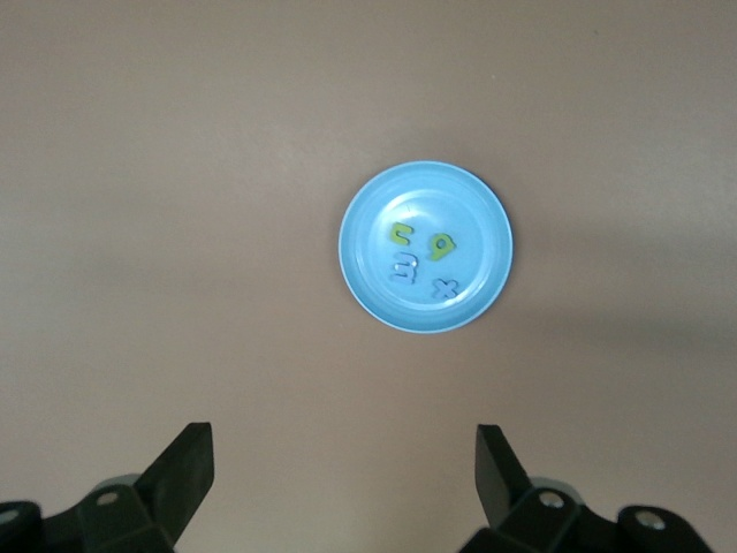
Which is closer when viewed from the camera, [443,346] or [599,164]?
[599,164]

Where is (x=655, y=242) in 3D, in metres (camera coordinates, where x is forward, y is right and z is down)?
(0.492, 0.315, -0.043)

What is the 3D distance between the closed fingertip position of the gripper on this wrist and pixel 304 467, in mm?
509

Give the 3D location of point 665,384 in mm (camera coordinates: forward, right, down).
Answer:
(518, 343, 120)

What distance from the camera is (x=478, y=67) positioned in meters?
0.494

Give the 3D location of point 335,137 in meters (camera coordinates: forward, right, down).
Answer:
(0.537, -0.044, -0.173)

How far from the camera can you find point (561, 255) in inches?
20.19

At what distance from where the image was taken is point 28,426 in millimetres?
704

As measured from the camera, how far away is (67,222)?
62.4 cm

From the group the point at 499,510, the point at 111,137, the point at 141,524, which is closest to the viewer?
the point at 141,524

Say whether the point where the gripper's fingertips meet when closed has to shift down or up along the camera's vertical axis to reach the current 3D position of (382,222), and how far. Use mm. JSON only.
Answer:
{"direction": "up", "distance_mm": 133}

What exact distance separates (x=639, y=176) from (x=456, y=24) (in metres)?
0.262

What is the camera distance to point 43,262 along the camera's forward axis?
0.643m

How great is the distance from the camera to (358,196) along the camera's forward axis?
1.704 feet

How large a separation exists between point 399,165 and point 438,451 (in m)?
0.367

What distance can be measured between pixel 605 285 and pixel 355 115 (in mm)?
351

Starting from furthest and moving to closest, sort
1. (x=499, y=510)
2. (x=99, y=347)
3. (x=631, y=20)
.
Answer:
1. (x=99, y=347)
2. (x=631, y=20)
3. (x=499, y=510)

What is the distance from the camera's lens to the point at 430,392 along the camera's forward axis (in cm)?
57.1

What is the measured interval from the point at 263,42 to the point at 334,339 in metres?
0.376

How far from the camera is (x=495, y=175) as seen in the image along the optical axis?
0.511 metres

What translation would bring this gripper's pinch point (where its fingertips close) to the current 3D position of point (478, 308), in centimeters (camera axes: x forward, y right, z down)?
(35.6, 13.4, -3.1)

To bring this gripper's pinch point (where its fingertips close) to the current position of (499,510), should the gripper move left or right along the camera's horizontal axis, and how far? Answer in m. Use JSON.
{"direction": "right", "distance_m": 0.046}

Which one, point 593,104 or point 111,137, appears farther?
point 111,137

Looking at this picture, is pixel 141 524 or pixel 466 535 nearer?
pixel 141 524

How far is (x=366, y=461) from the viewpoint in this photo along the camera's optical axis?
0.606 m

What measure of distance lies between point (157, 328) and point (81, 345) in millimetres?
134

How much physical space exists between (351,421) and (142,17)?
582 mm
